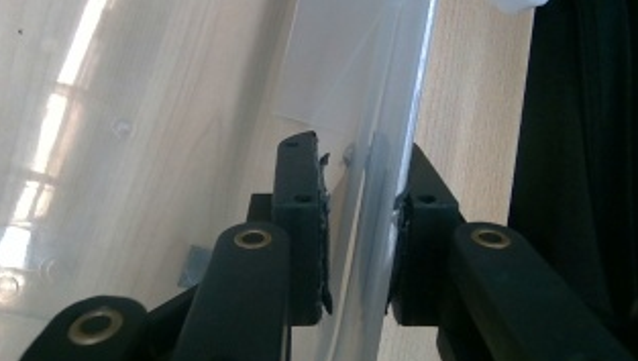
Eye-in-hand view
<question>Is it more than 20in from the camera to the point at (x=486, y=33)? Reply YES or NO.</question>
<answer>NO</answer>
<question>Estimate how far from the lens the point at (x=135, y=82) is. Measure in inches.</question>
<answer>6.5in</answer>
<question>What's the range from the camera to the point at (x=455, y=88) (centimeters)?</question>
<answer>18.8cm</answer>
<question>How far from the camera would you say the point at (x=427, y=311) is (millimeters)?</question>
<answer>70mm</answer>
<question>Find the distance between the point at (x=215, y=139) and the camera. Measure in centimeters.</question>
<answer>16.8cm</answer>
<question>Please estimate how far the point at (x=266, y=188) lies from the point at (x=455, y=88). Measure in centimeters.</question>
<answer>9.1cm</answer>
